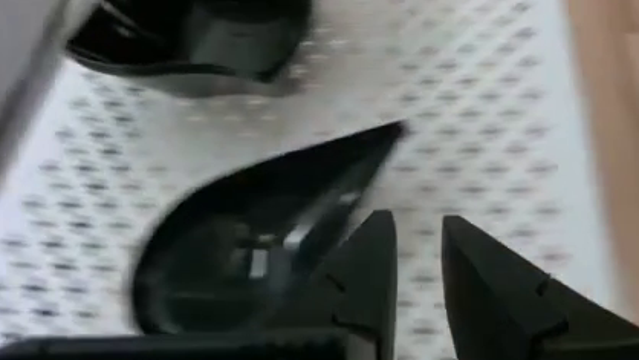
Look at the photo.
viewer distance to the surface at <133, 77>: 18.8 cm
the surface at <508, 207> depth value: 16.2 cm
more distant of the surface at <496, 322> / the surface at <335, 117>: the surface at <335, 117>
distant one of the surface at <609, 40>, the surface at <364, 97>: the surface at <609, 40>
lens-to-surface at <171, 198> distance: 19.4 cm
